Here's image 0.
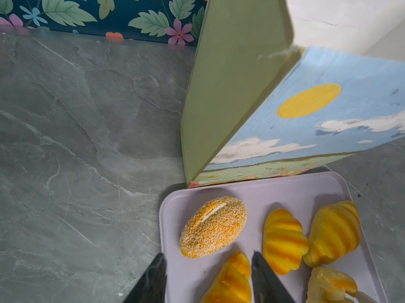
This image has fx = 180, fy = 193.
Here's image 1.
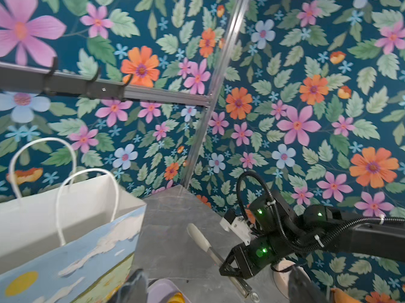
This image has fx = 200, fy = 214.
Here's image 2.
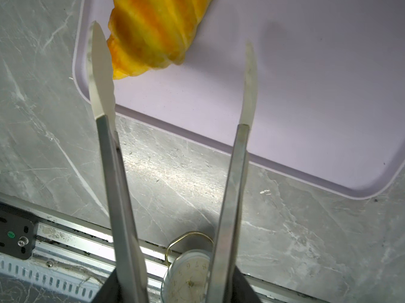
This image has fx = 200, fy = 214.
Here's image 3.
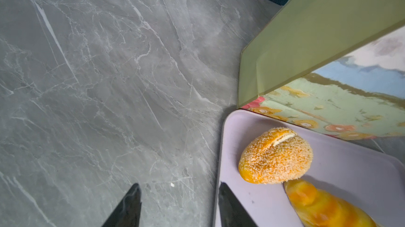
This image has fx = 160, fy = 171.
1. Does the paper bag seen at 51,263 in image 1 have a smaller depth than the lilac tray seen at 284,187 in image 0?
yes
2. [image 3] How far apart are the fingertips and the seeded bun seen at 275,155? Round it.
approximately 15 centimetres
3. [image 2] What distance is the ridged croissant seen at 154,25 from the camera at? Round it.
approximately 17 centimetres
